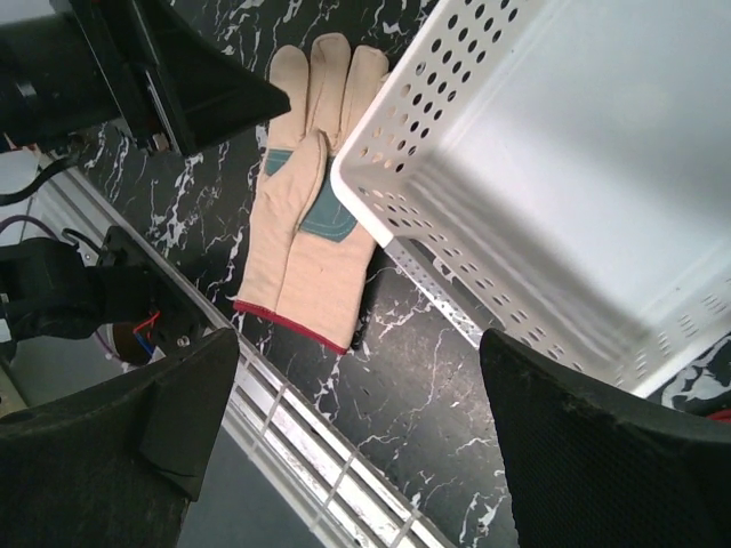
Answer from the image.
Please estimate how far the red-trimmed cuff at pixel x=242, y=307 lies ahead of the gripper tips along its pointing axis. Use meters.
approx. 0.171 m
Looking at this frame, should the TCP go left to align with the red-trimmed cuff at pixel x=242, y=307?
yes
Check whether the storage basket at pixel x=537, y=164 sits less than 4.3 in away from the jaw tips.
no
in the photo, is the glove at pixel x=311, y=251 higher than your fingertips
yes
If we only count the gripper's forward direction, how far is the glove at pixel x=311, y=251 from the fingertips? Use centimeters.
approx. 18.4 cm
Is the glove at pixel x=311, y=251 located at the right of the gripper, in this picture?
no
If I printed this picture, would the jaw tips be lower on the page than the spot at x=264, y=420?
no
